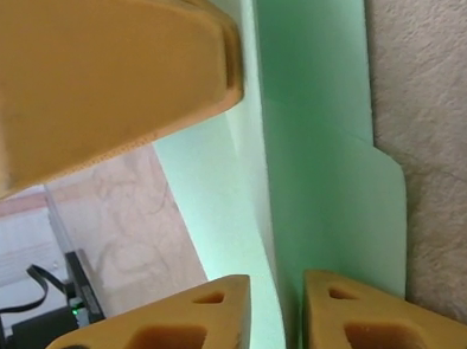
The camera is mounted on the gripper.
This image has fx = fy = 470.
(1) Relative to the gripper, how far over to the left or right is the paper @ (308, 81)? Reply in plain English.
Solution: Laterally, the paper @ (308, 81) lies away from the gripper tips by 5 millimeters right.
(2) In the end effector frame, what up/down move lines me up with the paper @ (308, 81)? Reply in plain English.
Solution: In the gripper's frame, the paper @ (308, 81) sits relative to its pointing line, up or down, at 41 millimeters up.
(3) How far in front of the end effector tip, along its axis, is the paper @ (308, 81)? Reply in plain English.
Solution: The forward distance from the fingertips along the gripper's axis to the paper @ (308, 81) is 13 millimeters.
